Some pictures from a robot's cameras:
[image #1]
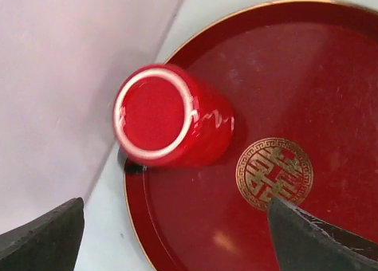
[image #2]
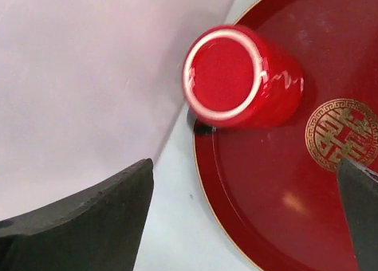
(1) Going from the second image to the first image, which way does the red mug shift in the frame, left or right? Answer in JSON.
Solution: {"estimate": "left"}
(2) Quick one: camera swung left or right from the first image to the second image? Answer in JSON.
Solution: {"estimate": "left"}
